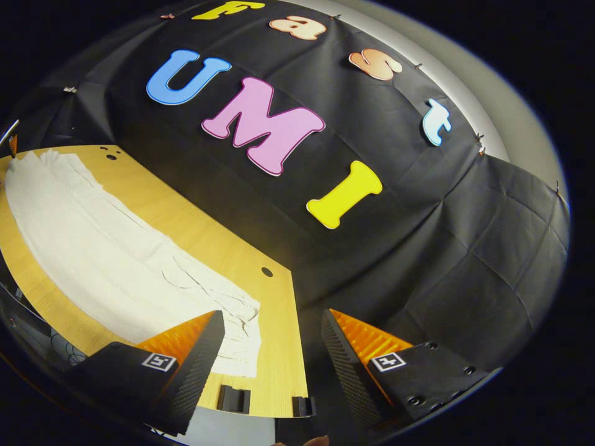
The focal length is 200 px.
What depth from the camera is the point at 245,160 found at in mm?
722

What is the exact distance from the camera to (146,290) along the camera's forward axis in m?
0.286

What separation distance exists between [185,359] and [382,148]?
0.859 metres

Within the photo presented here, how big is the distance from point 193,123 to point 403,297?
119.1cm

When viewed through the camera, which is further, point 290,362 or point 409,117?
point 409,117

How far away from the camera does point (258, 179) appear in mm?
762

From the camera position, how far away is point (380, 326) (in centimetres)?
68.7

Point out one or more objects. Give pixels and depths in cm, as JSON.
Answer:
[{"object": "black cloth wall", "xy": [429, 248], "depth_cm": 76.8}]

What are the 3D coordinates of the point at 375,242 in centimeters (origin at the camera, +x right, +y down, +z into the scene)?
(37.3, 10.2, 89.4)

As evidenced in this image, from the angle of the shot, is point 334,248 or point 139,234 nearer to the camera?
point 139,234

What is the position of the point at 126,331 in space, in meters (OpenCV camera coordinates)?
(-0.262, 0.198, 0.178)

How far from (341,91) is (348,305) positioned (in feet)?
3.328

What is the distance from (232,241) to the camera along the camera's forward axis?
80.8 cm

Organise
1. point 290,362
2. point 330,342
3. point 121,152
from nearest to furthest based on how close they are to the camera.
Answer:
1. point 330,342
2. point 290,362
3. point 121,152

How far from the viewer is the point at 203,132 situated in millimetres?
648

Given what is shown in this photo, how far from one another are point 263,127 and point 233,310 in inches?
27.23

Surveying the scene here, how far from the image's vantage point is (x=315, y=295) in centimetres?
93.4

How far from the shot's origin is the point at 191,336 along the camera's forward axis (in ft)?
0.280
